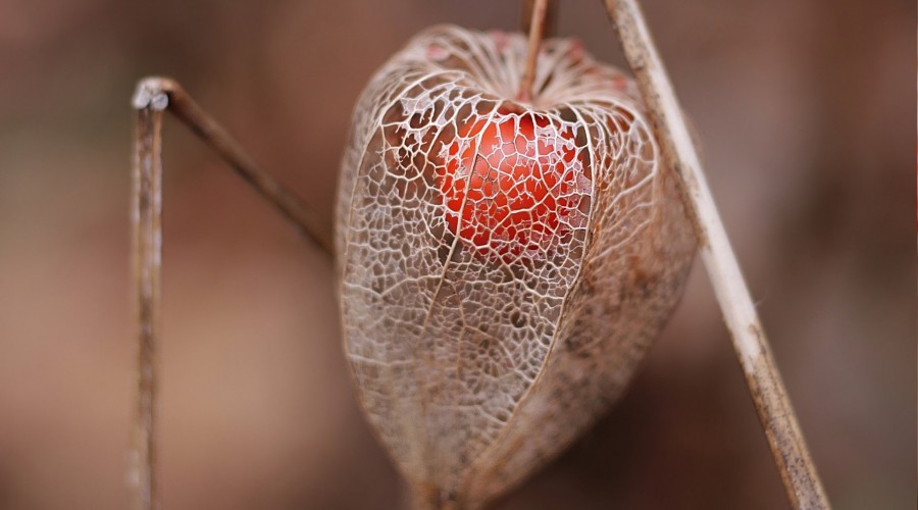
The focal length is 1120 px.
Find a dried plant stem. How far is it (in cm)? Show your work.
Position in the image: (230, 153)
Opposite edges: (142, 80), (329, 241)
Size in the image = √((329 − 142)² + (241 − 80)²) = 247 px
Physical size ≈ 2.4 cm
Depth = focal length × physical size ÷ size in the image = 1120 × 2.4 ÷ 247 = 10.9 cm
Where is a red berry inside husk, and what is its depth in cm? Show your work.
Position in the image: (511, 184)
Opposite edges: (480, 253), (542, 114)
Size in the image = √((542 − 480)² + (253 − 114)²) = 152 px
Physical size ≈ 1.2 cm
Depth = focal length × physical size ÷ size in the image = 1120 × 1.2 ÷ 152 = 8.8 cm
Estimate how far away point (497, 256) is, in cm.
9.5
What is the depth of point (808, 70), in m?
0.135
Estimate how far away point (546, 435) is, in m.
0.106
